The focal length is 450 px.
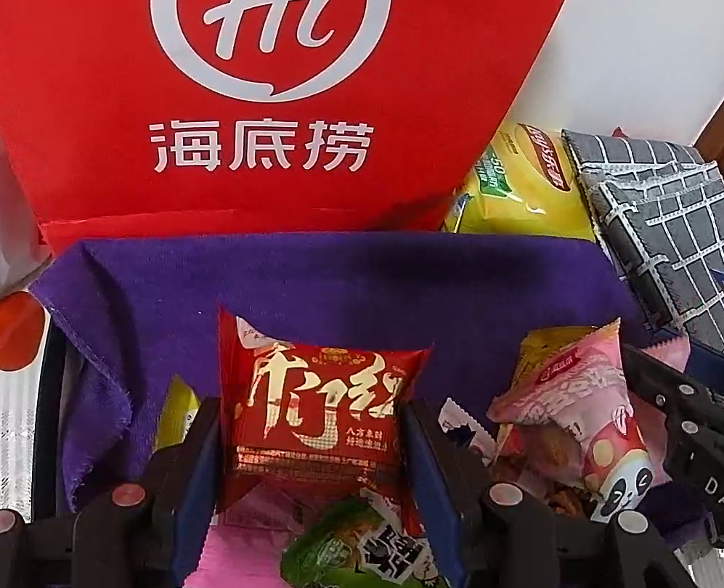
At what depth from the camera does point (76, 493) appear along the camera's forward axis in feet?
0.437

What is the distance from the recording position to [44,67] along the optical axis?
0.114m

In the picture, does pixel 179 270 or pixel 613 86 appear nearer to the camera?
pixel 179 270

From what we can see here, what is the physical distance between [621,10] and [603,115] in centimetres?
12.0

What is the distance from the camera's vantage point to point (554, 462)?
0.146m

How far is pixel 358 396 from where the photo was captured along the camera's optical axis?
0.356 feet

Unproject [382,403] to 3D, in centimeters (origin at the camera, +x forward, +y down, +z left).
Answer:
(11.0, 2.7, -0.5)

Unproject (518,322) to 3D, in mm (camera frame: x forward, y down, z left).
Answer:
(261, 17, -96)

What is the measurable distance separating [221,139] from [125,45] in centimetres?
5.8

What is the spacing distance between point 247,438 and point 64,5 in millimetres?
147

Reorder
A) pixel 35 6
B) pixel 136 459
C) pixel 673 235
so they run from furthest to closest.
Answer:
pixel 673 235, pixel 136 459, pixel 35 6

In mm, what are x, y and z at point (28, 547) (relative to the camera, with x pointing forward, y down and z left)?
(55, 48, 60)

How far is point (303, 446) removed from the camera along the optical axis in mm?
100

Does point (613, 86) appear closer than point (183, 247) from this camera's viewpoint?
No

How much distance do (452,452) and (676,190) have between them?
15.53 inches

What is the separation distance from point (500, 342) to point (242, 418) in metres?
0.185

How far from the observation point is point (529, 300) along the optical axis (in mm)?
270

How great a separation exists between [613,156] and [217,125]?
316mm

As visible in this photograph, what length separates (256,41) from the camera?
5.39 inches

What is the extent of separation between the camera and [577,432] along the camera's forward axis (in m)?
0.137

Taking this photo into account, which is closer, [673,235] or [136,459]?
[136,459]

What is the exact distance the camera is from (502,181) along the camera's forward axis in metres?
0.277

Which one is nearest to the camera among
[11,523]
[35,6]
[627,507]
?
[11,523]
